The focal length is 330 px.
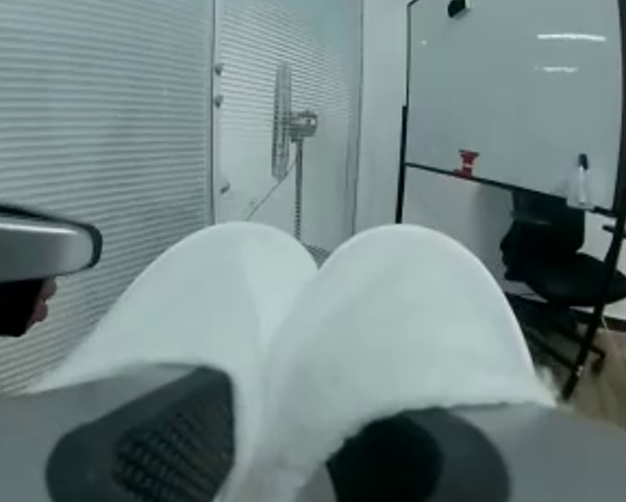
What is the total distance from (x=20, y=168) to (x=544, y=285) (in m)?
1.725

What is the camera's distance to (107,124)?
0.694 meters

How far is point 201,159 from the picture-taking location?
0.971 m

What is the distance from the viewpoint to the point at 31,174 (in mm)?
580

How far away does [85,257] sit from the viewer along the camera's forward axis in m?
0.138

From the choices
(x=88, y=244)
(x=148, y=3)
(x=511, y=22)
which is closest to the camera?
(x=88, y=244)

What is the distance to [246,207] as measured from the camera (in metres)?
1.198

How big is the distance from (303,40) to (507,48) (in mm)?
814

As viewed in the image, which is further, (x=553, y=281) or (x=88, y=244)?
(x=553, y=281)

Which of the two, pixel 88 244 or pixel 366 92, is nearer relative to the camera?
pixel 88 244

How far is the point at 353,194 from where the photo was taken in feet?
6.229

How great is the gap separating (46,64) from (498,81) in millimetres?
1344

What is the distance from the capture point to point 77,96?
60.8 cm

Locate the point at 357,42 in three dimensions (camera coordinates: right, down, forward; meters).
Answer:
(0.269, -1.142, 1.575)

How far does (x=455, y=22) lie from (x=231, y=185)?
1.136m

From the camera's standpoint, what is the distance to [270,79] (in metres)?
1.121

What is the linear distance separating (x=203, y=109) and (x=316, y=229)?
879 millimetres

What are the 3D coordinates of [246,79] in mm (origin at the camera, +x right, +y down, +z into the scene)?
(-229, -600, 1025)

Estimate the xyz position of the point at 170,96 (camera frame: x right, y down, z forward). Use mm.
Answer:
(-410, -437, 815)

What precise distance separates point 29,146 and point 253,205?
0.787 meters

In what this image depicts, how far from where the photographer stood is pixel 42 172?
1.970 feet

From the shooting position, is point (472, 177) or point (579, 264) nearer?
point (472, 177)

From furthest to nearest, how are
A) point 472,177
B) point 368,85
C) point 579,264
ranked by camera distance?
point 368,85
point 579,264
point 472,177
